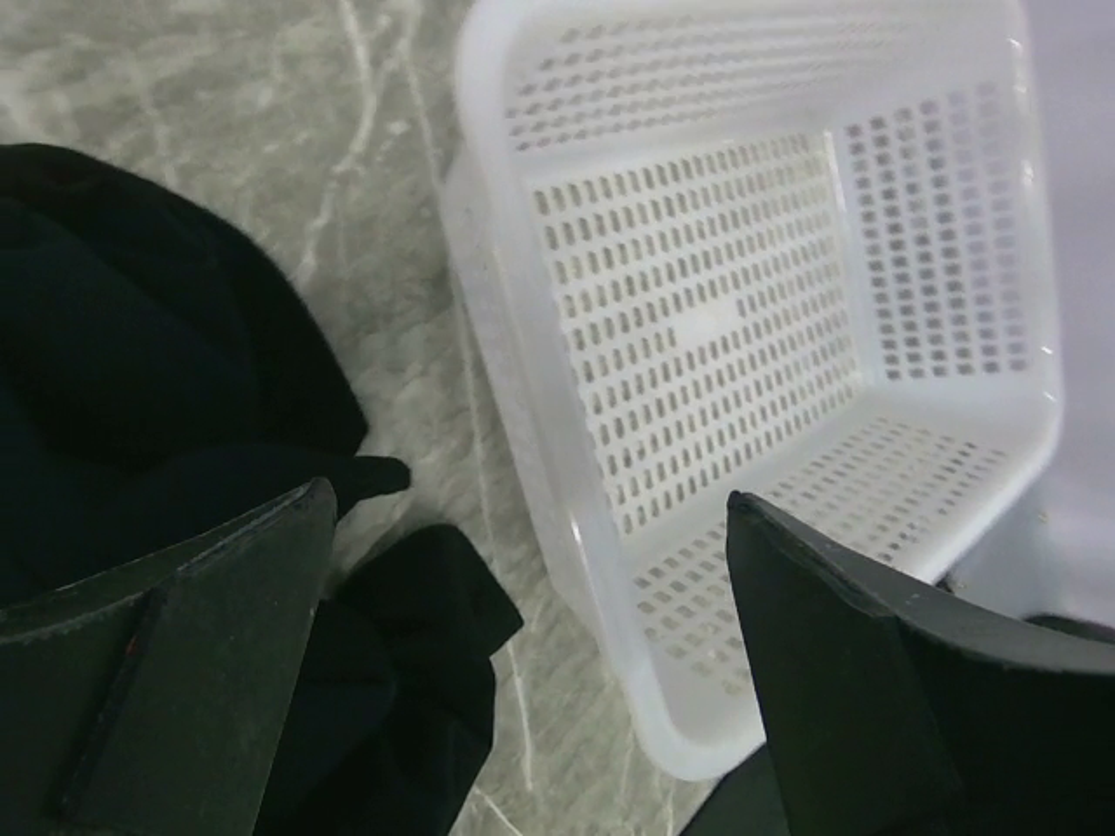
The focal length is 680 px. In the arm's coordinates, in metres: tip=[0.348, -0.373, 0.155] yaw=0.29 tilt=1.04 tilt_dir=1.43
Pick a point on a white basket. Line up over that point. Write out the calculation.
White basket: pixel (750, 227)
Where the gripper would land: (375, 477)
Offset right in the image ≈ 0.235 m
Offset up in the image ≈ 0.136 m
Image right, in the arm's axes = (cos(yaw), sin(yaw)) = (cos(0.29), sin(0.29)) = (0.958, 0.286)
Image up, in the arm's axes = (-sin(yaw), cos(yaw)) = (-0.286, 0.958)
Move = offset right × image right + offset up × image up = 0.235 × (0.958, 0.286) + 0.136 × (-0.286, 0.958) = (0.186, 0.197) m
Goal = tip + move = (0.348, -0.373) + (0.186, 0.197) = (0.534, -0.176) m
Distance to move = √(0.186² + 0.197²) = 0.271 m
Lined up already (within 0.02 m)? 0.271 ≥ 0.02, so no
